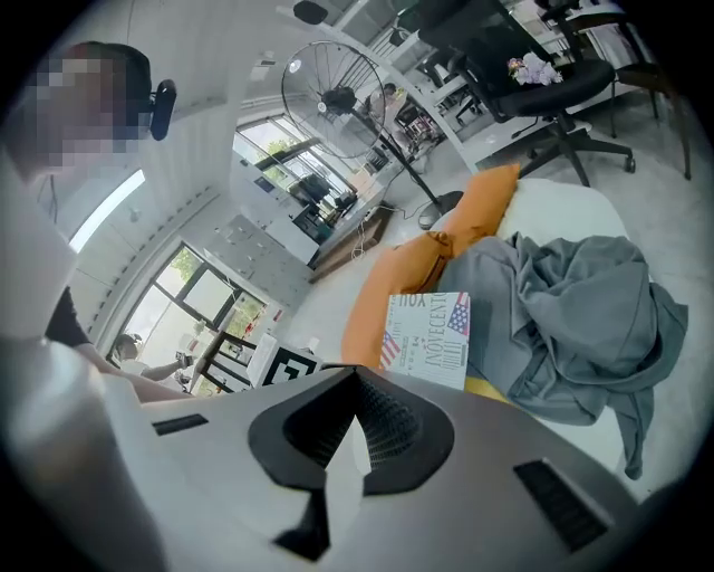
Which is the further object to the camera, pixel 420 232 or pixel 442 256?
pixel 420 232

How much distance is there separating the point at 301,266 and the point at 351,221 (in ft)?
4.23

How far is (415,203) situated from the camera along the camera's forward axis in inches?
64.15

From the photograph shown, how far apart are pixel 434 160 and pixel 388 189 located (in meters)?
0.63

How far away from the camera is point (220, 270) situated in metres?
2.62

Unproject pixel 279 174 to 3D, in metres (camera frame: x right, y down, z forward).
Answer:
(-2.129, -3.077, 4.090)

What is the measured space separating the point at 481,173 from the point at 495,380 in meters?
0.57

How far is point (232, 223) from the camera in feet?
8.17

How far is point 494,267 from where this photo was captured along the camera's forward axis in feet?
0.88

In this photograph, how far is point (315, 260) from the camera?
3286 mm

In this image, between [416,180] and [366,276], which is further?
[366,276]

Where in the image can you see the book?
[428, 339]

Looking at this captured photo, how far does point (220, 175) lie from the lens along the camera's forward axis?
95.20 inches

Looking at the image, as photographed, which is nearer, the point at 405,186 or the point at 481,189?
the point at 481,189

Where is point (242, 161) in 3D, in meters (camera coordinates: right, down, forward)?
(-2.722, -2.965, 3.133)

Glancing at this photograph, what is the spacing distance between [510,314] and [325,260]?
2782 millimetres

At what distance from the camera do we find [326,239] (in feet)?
11.58

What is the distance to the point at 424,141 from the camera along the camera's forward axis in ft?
4.40
